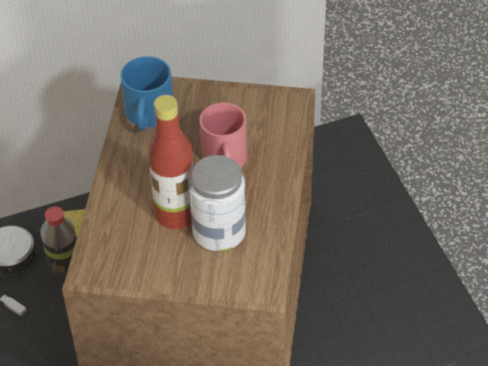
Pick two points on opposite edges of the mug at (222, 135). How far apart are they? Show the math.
True span ≈ 6.6 cm
Endpoints: (201, 136), (246, 134)
Span in the image = √((246 - 201)² + (136 - 134)²) = 45 px
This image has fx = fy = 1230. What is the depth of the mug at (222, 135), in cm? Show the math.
Distance = focal length × true span / span in the image = 1230 × 6.6 / 45 = 180.4 cm
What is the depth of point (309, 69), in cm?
247.9
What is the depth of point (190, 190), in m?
1.681
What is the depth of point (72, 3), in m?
2.132
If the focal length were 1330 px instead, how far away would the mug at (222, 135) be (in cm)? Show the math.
Distance = focal length × true span / span in the image = 1330 × 6.6 / 45 = 195.1 cm
